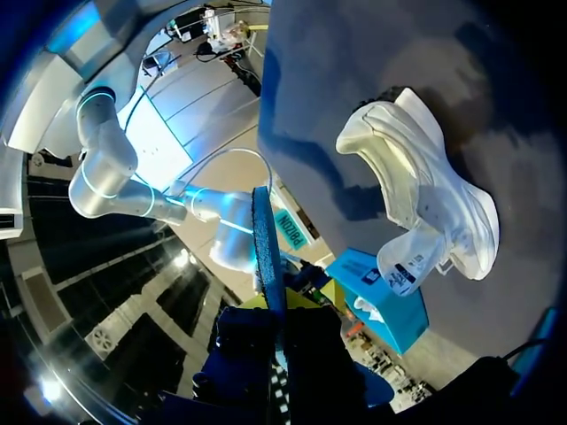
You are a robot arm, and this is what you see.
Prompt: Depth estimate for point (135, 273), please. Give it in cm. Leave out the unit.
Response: 359.0

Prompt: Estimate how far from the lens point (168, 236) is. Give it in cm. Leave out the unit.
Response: 560.4

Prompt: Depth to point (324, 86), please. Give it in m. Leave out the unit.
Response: 0.273

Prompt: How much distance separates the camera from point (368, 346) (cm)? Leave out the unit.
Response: 538.3

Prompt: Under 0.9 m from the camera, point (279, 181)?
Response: Nope.

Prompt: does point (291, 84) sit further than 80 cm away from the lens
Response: Nope.

